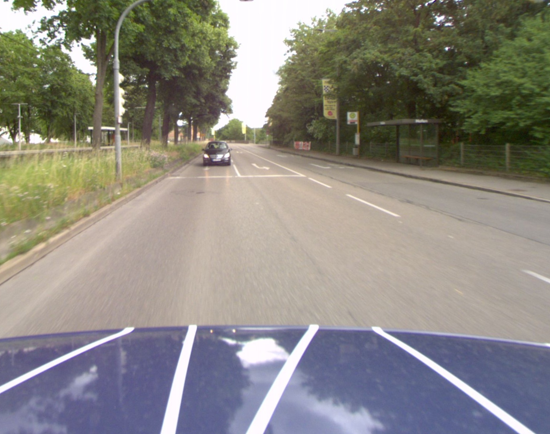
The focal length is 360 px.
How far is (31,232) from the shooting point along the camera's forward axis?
506 cm

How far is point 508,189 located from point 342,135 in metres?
24.0

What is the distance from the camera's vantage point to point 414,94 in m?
20.6

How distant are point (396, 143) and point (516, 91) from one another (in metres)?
11.7

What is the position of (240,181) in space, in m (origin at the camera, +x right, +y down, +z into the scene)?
(-1.43, -1.40, 14.34)

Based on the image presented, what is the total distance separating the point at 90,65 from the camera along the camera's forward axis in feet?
63.1

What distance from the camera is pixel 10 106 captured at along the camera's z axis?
27726 millimetres

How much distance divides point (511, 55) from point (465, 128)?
9.92 feet

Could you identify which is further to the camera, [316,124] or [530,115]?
[316,124]

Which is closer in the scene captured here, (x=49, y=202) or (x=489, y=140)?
(x=49, y=202)

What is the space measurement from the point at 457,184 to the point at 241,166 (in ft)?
36.9

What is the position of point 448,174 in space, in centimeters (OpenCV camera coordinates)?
(714, -201, 1736)

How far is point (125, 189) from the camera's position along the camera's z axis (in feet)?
29.9

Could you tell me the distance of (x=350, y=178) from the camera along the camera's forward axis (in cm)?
1626

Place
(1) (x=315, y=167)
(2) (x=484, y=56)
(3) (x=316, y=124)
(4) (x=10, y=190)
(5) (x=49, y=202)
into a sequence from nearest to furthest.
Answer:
(4) (x=10, y=190), (5) (x=49, y=202), (2) (x=484, y=56), (1) (x=315, y=167), (3) (x=316, y=124)

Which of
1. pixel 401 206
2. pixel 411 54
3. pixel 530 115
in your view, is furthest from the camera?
pixel 411 54

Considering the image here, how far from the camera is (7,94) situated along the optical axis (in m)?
25.1

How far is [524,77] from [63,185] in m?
16.4

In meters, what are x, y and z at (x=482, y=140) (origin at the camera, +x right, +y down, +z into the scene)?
(8.72, -3.52, 17.76)

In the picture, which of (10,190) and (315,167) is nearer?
(10,190)

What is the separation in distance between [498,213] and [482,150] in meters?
9.46

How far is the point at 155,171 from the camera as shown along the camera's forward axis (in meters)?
15.2

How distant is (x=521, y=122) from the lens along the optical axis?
573 inches
